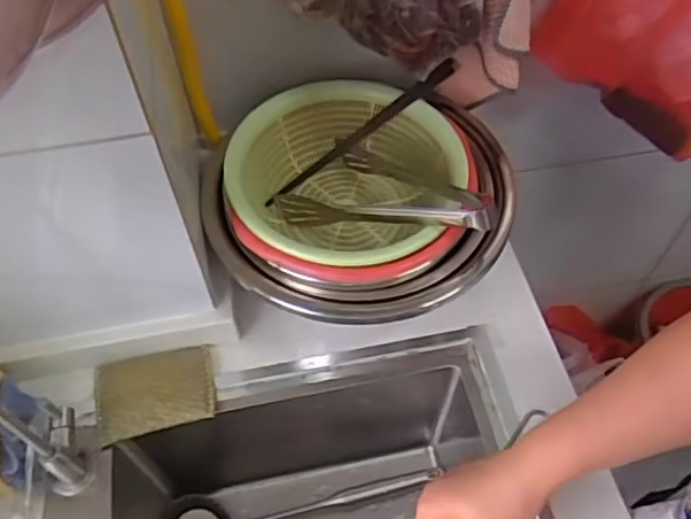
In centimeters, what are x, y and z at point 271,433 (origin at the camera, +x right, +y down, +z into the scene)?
(-9.8, 23.0, 84.9)

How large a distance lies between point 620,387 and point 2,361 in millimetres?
554

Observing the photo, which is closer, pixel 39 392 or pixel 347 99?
pixel 39 392

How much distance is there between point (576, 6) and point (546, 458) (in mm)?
470

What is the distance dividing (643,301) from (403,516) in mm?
926

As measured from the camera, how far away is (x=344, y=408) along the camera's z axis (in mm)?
863

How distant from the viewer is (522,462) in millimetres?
470

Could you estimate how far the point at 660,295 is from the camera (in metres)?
1.403

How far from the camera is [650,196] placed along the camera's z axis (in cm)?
114.3

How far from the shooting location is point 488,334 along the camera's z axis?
67.3cm

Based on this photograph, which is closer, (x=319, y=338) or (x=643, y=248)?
(x=319, y=338)

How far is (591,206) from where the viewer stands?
44.49 inches

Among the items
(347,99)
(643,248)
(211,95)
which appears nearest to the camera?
(347,99)

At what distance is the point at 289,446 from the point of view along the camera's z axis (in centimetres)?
85.1

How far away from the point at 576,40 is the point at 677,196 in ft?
1.868

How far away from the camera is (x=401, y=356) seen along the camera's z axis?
66.8 cm

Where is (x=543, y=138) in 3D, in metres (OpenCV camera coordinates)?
(0.287, -0.175, 0.931)

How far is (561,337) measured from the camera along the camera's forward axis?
4.510ft

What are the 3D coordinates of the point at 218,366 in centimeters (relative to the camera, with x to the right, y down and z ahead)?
(-13.1, 11.1, 66.0)

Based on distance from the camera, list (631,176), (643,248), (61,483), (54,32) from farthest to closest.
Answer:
(643,248) → (631,176) → (61,483) → (54,32)

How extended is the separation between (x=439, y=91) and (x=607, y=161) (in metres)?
0.413

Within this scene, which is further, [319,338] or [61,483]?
[319,338]

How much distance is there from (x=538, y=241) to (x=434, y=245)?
64.8 cm
